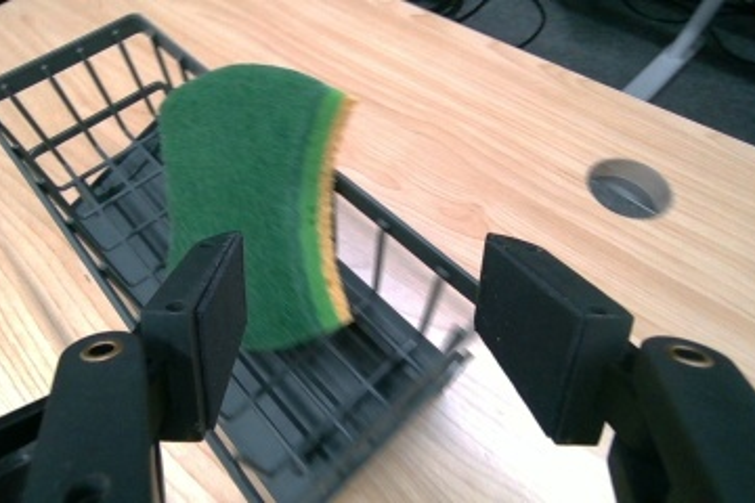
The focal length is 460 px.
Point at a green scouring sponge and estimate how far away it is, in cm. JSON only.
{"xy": [252, 118], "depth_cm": 15.2}
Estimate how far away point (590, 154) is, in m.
0.302
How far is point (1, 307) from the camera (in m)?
0.263
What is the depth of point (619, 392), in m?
0.071
